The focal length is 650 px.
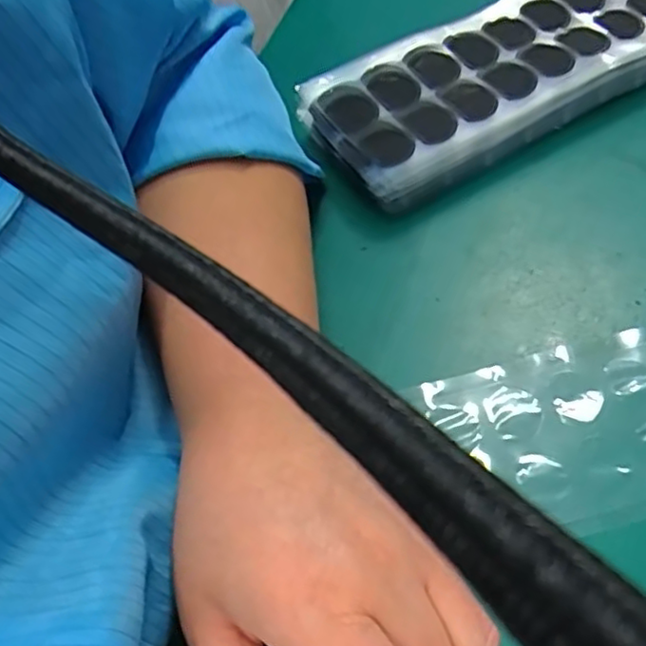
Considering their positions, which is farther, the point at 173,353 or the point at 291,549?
the point at 173,353

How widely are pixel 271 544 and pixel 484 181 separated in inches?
9.89

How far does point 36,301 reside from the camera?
203 millimetres

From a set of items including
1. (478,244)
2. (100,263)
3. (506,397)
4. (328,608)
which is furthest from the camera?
(478,244)

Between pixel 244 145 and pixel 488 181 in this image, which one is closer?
pixel 244 145

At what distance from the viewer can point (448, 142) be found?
13.77 inches

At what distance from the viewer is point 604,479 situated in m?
0.255

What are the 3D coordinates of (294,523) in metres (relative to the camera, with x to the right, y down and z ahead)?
(-0.008, 0.062, 0.197)

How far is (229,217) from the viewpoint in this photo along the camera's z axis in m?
0.284

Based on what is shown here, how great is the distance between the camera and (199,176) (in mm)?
287

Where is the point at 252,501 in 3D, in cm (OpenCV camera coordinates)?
(-2.2, 5.7, 20.7)

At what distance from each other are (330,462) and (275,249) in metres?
0.102

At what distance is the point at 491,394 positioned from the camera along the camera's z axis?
0.937 feet

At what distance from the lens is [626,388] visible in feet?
0.906

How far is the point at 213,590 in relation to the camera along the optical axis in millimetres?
197

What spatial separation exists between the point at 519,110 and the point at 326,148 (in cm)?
10.9

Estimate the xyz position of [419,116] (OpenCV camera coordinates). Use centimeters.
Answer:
(5.4, -11.3, 36.2)

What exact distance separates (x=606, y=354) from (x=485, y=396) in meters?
0.061

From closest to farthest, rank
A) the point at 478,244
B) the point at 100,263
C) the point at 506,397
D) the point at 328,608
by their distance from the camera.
1. the point at 328,608
2. the point at 100,263
3. the point at 506,397
4. the point at 478,244

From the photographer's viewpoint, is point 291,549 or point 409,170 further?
point 409,170

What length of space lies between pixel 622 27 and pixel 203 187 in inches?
11.81

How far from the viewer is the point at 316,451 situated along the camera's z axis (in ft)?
0.743

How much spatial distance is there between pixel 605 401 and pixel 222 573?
0.180 m
